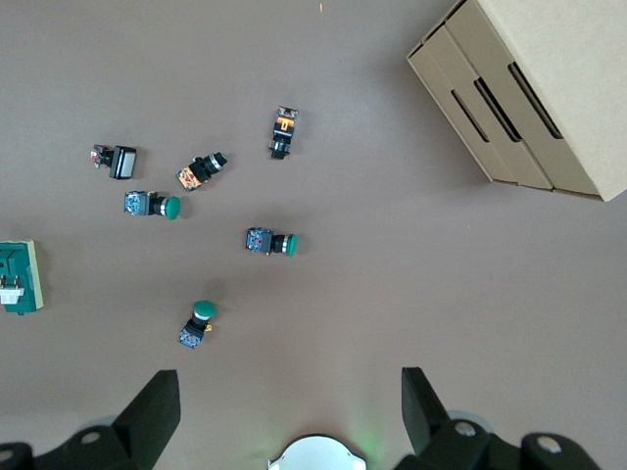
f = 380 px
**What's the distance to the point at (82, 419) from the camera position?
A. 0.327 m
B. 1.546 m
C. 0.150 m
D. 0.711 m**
D

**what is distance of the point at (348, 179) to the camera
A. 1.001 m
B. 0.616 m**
B

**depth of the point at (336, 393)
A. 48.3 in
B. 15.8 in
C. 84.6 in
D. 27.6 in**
D

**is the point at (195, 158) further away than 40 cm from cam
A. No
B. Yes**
B

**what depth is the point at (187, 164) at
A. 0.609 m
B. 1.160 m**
A

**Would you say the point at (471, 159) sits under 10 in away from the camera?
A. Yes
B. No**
B

